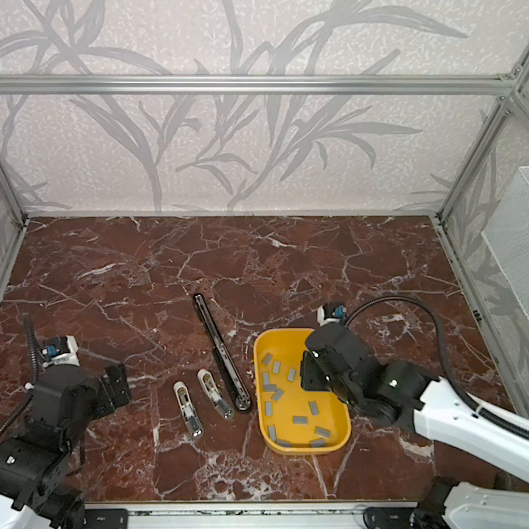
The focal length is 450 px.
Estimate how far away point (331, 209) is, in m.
1.283
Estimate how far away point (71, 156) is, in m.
1.131
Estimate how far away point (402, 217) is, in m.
1.247
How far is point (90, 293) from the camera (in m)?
1.074
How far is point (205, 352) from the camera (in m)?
0.974
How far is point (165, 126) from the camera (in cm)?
107.1
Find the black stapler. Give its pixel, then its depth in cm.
(228, 370), 91.7 cm
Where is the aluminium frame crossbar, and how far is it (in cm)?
(455, 84), 97.0 cm
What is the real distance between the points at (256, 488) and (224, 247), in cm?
57.3
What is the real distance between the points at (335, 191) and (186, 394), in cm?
69.7
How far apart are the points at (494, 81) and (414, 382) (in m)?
0.755
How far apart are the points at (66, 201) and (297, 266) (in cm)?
65.7
